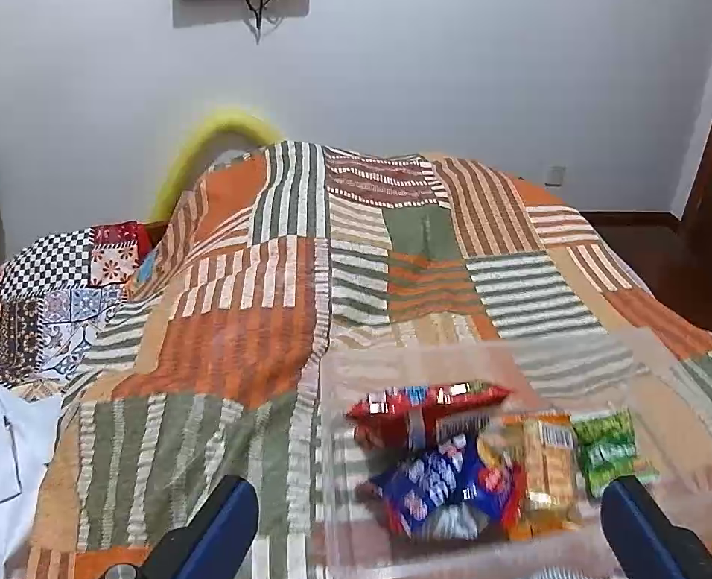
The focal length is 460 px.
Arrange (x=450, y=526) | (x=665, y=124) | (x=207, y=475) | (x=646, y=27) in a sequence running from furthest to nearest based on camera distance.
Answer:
1. (x=665, y=124)
2. (x=646, y=27)
3. (x=207, y=475)
4. (x=450, y=526)

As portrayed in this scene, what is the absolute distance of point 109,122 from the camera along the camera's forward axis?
1.268 metres

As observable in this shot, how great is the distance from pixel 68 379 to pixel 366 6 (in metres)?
1.298

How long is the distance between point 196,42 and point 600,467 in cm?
147.0

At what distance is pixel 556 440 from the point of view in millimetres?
281

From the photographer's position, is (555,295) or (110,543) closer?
(110,543)

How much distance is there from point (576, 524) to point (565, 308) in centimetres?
32.5

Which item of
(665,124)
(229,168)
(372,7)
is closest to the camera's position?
(229,168)

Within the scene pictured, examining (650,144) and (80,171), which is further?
(650,144)

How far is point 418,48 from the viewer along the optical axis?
1382 millimetres

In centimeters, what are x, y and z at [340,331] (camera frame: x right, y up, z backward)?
(-1.7, -4.5, -50.3)

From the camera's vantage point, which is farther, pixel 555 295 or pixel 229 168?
pixel 229 168

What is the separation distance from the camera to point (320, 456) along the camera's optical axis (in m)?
0.316

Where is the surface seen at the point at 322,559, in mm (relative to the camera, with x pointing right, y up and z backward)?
(-26, -163, -246)

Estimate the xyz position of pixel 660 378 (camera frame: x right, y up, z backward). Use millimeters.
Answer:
(284, -77, -355)

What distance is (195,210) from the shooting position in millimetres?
744

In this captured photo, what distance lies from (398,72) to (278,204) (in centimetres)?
104.2

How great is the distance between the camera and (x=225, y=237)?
0.595 meters

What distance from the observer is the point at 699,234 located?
1830mm

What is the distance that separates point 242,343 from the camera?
45.4 centimetres

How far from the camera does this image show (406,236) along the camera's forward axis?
0.635 m

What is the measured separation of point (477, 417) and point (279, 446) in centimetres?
14.9

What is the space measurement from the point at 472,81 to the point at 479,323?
127.6 cm
